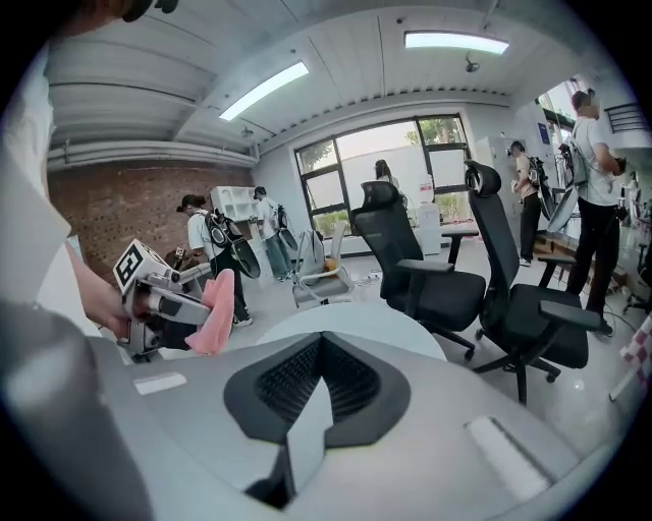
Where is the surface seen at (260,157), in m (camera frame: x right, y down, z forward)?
(-1.512, -2.365, 3.101)

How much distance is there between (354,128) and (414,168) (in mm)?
1465

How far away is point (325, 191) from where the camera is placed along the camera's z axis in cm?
328.2

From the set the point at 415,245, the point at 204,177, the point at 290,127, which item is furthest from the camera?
the point at 290,127

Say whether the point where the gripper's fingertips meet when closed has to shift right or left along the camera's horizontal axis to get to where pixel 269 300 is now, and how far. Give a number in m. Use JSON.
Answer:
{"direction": "left", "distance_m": 0.793}

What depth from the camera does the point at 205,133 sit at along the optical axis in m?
1.746

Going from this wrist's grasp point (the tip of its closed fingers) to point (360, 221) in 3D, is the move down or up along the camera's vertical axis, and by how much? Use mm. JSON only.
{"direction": "up", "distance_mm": 267}

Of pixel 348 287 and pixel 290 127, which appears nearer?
pixel 348 287

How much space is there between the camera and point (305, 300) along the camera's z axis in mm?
1194

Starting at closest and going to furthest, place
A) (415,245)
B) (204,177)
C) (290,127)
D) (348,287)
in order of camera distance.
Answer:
(415,245), (348,287), (204,177), (290,127)

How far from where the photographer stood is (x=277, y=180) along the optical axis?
319.7 cm

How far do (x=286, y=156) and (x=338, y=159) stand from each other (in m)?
1.136

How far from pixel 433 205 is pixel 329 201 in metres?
2.085

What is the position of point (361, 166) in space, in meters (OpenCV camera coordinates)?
(0.763, -1.891, 2.878)

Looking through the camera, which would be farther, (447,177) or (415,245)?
(447,177)

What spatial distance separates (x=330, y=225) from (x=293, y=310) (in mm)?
2276

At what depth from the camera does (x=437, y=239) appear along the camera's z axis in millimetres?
2241

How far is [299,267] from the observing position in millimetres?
1222

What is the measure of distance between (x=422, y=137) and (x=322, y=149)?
2101 millimetres

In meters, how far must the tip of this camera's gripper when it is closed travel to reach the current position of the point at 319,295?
1.085

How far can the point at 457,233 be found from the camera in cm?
77.7

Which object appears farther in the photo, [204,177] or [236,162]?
[236,162]

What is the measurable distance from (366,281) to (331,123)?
9.848 ft

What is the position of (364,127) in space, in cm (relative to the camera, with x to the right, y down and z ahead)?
(81.4, -265.7, 254.4)

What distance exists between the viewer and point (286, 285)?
2537 millimetres

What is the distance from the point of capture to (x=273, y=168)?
10.251ft

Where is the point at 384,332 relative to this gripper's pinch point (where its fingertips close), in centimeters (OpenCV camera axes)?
(16.0, 13.9, 24.8)
